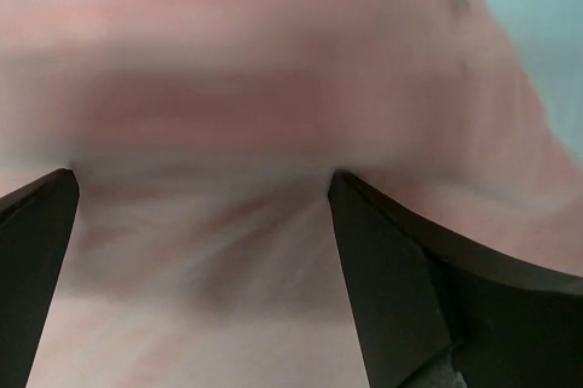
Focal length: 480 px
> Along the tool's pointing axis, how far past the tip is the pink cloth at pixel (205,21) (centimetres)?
2.5 centimetres more.
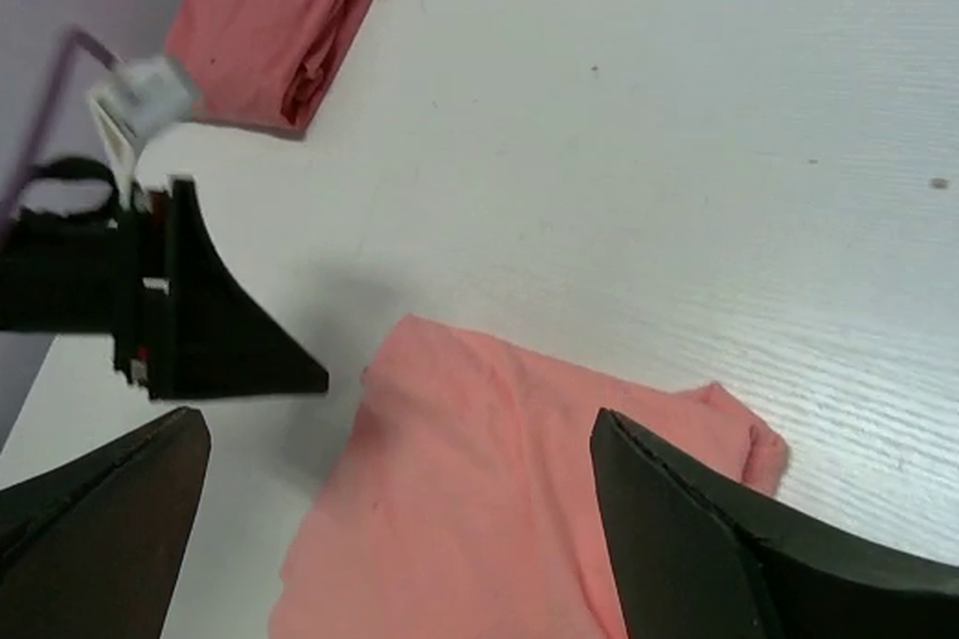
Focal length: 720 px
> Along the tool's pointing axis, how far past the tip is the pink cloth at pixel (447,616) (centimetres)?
5.2 centimetres more.
